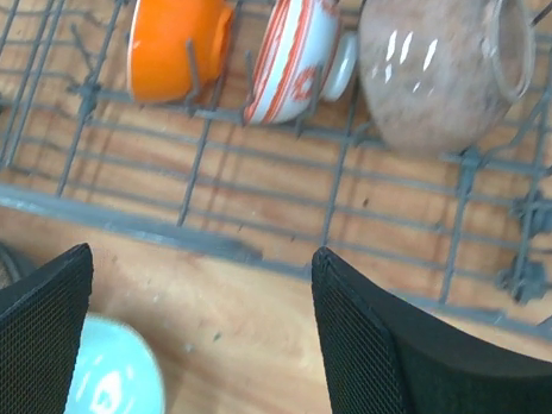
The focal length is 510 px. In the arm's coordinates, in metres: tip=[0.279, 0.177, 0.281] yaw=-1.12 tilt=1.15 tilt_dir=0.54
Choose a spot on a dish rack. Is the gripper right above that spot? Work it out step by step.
Dish rack: at (521, 275)
Spot straight below the gripper: (282, 306)
Error right in the image ≈ 0.167 m
Error up in the image ≈ 0.017 m
Image right, in the arm's axes = (cos(yaw), sin(yaw)) = (cos(-1.12), sin(-1.12)) = (0.436, -0.900)
Image up, in the arm's axes = (-sin(yaw), cos(yaw)) = (0.900, 0.436)
Move = error right × image right + error up × image up = 0.167 × (0.436, -0.900) + 0.017 × (0.900, 0.436) = (0.088, -0.143) m
New position = tip + move = (0.279, 0.177) + (0.088, -0.143) = (0.367, 0.034) m
Distance to move = √(0.088² + (-0.143)²) = 0.168 m
Lined up (within 0.02 m)? 0.168 ≥ 0.02, so no
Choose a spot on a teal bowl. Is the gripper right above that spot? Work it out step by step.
Teal bowl: at (115, 406)
Spot straight below the gripper: (282, 306)
Error right in the image ≈ -0.122 m
Error up in the image ≈ -0.072 m
Image right, in the arm's axes = (cos(yaw), sin(yaw)) = (cos(-1.12), sin(-1.12)) = (0.436, -0.900)
Image up, in the arm's axes = (-sin(yaw), cos(yaw)) = (0.900, 0.436)
Move = error right × image right + error up × image up = -0.122 × (0.436, -0.900) + (-0.072) × (0.900, 0.436) = (-0.118, 0.078) m
New position = tip + move = (0.279, 0.177) + (-0.118, 0.078) = (0.161, 0.255) m
Distance to move = √((-0.118)² + 0.078²) = 0.141 m
Lined up (within 0.02 m)? 0.141 ≥ 0.02, so no
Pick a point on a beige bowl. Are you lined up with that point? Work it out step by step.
Beige bowl: at (445, 20)
Spot straight below the gripper: (282, 306)
Error right in the image ≈ 0.106 m
Error up in the image ≈ 0.142 m
Image right, in the arm's axes = (cos(yaw), sin(yaw)) = (cos(-1.12), sin(-1.12)) = (0.436, -0.900)
Image up, in the arm's axes = (-sin(yaw), cos(yaw)) = (0.900, 0.436)
Move = error right × image right + error up × image up = 0.106 × (0.436, -0.900) + 0.142 × (0.900, 0.436) = (0.174, -0.033) m
New position = tip + move = (0.279, 0.177) + (0.174, -0.033) = (0.453, 0.144) m
Distance to move = √(0.174² + (-0.033)²) = 0.177 m
Lined up (within 0.02 m)? 0.177 ≥ 0.02, so no
